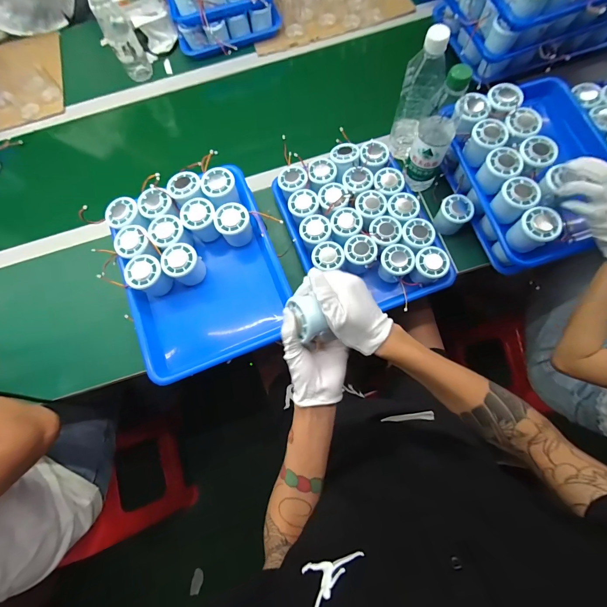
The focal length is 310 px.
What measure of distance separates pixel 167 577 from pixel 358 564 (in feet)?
4.46

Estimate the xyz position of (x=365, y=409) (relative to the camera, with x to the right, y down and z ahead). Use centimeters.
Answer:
(12.5, 21.2, 62.2)

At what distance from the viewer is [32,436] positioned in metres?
0.47

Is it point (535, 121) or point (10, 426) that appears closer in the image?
point (10, 426)

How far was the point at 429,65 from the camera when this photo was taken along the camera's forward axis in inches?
20.28

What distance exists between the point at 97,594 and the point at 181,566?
274mm

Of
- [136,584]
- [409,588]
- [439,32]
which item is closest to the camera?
[409,588]

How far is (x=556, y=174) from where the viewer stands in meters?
0.49

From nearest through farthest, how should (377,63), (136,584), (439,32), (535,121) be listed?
(439,32), (535,121), (377,63), (136,584)

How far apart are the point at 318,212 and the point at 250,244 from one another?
0.454 ft

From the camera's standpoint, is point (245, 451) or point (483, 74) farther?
point (245, 451)

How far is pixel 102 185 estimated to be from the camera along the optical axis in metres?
1.20

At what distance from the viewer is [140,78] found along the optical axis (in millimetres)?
764

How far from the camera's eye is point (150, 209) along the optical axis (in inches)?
20.44

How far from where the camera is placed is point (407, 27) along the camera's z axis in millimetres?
762

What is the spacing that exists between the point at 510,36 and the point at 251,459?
1.15m

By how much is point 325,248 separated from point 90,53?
0.84 metres

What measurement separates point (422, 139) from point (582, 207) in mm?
256

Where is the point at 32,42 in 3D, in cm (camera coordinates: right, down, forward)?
(-70.2, -67.8, 80.5)

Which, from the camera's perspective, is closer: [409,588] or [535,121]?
[409,588]

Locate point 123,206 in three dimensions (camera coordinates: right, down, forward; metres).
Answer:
(-0.301, -0.162, 0.520)

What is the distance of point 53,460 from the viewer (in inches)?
26.19

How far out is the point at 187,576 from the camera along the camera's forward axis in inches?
47.07
